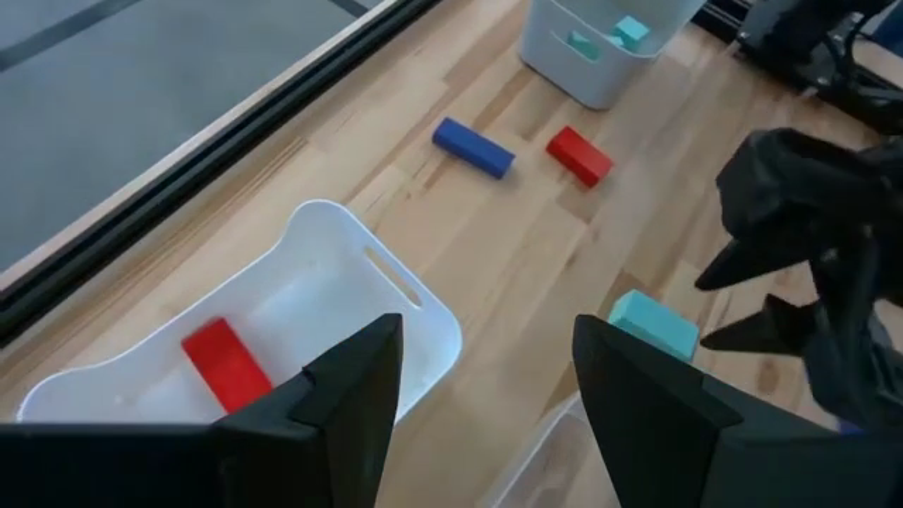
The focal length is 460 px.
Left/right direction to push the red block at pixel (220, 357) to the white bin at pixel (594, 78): right.
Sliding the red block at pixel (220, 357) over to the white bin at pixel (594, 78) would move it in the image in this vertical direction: up.
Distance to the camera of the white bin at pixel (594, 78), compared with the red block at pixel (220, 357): farther.
